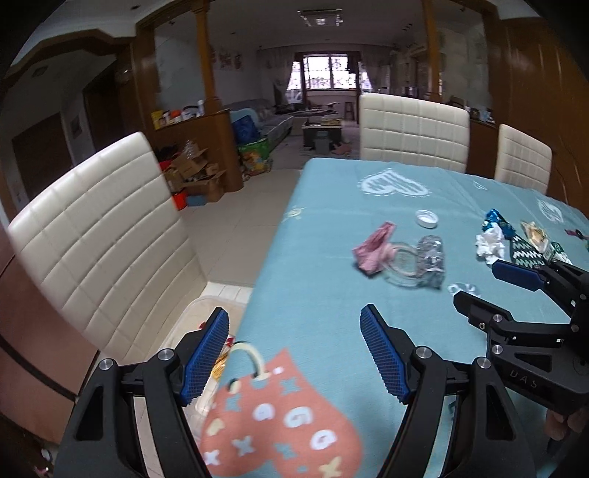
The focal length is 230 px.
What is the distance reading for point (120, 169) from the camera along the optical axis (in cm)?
35.0

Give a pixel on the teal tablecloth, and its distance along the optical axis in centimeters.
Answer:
(324, 257), 29.3 centimeters

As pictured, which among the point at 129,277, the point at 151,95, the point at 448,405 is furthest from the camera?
the point at 151,95

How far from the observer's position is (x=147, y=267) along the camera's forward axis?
0.45 m

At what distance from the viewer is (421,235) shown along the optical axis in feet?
1.02

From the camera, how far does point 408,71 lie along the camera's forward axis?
9.645 ft

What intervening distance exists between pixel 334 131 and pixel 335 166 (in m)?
2.77

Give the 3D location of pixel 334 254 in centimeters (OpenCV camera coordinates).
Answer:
(5.3, 0.6, 29.7)

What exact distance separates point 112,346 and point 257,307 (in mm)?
377

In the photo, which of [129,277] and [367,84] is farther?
[367,84]

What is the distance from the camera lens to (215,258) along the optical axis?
1483 millimetres

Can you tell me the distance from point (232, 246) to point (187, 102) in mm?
1792

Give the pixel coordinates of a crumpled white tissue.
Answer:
[490,243]

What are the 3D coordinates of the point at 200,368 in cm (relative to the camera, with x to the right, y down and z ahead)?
(-3.8, 4.7, 7.6)

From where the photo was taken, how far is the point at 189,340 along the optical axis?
84 millimetres

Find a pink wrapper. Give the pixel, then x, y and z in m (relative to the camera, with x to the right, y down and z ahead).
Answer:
[374, 250], at (0.093, 0.001, 0.254)

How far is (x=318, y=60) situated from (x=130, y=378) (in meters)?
6.20

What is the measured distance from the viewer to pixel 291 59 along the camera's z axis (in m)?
4.08

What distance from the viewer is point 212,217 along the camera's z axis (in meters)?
1.90

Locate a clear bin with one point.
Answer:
[201, 316]

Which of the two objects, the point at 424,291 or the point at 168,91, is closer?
the point at 424,291

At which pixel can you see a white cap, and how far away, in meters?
[426,218], 0.327 meters
